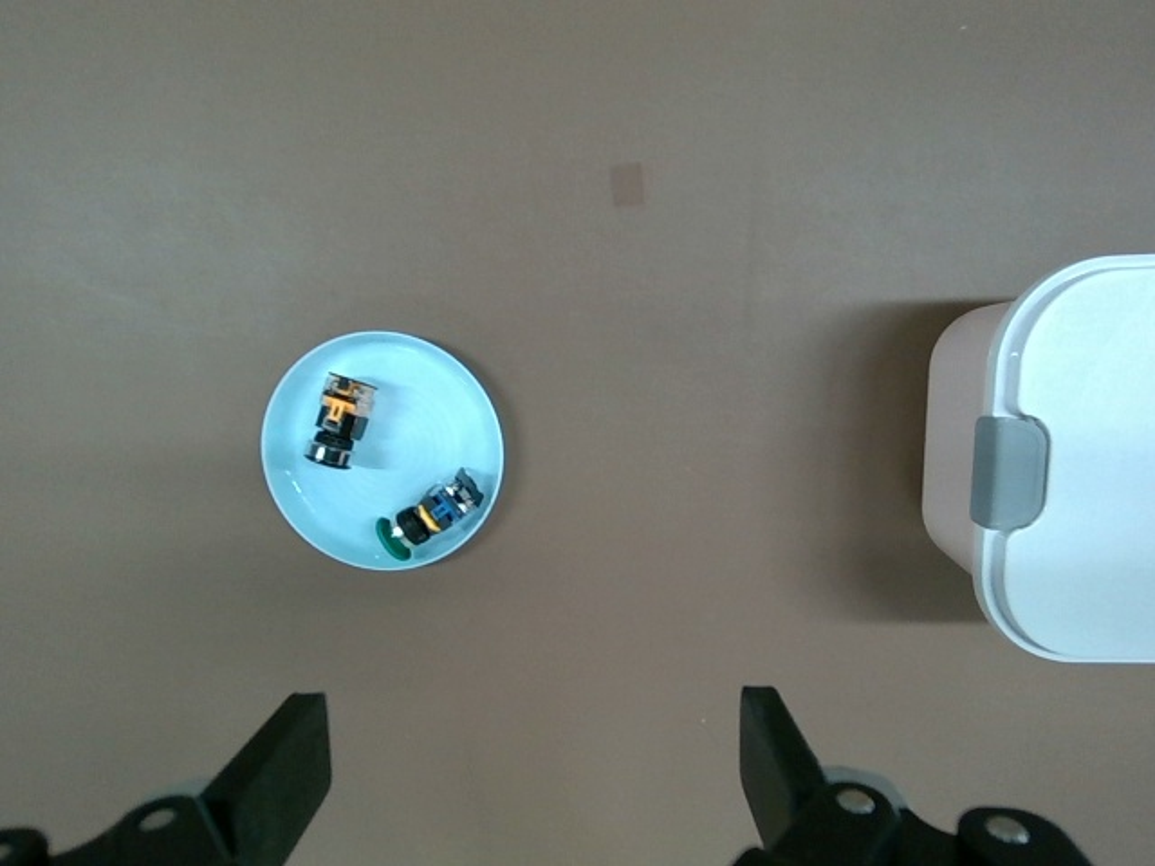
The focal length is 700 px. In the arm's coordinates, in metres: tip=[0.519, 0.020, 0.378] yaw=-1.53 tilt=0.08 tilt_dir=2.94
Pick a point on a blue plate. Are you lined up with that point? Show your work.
Blue plate: at (435, 424)
Where the gripper would land: (578, 440)
Gap right in the picture ≈ -0.110 m
Gap up in the picture ≈ 0.016 m
Picture right, in the arm's axes = (cos(yaw), sin(yaw)) = (cos(-1.53), sin(-1.53)) = (0.041, -0.999)
Picture up, in the arm's axes = (-sin(yaw), cos(yaw)) = (0.999, 0.041)
Move = gap right · picture right + gap up · picture up = -0.110 · (0.041, -0.999) + 0.016 · (0.999, 0.041) = (0.011, 0.111) m
New position = tip + move = (0.519, 0.020) + (0.011, 0.111) = (0.530, 0.131) m
Distance to move = √(0.011² + 0.111²) = 0.112 m
Lined up (within 0.02 m)? 0.112 ≥ 0.02, so no
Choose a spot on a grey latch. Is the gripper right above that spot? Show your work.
Grey latch: at (1007, 479)
Where the gripper would land: (578, 440)
Gap right in the picture ≈ 0.241 m
Gap up in the picture ≈ 0.000 m
Picture right, in the arm's axes = (cos(yaw), sin(yaw)) = (cos(-1.53), sin(-1.53)) = (0.041, -0.999)
Picture up, in the arm's axes = (-sin(yaw), cos(yaw)) = (0.999, 0.041)
Move = gap right · picture right + gap up · picture up = 0.241 · (0.041, -0.999) + 0.000 · (0.999, 0.041) = (0.010, -0.241) m
New position = tip + move = (0.519, 0.020) + (0.010, -0.241) = (0.529, -0.221) m
Distance to move = √(0.010² + (-0.241)²) = 0.241 m
Lined up (within 0.02 m)? 0.241 ≥ 0.02, so no
